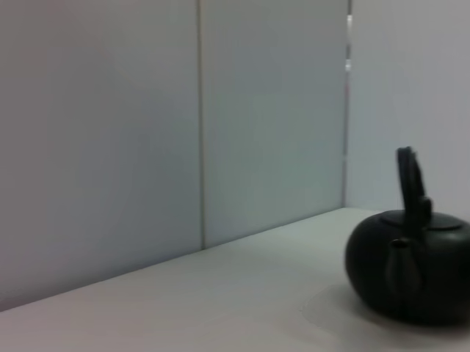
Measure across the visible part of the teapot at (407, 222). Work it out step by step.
Physical span ≈ 15.7 cm
Opposite edges: (407, 147), (407, 321)
Apparent span = 321 - 147 = 174 px
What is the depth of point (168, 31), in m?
0.550
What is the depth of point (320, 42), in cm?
79.7
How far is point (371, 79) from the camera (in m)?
0.850
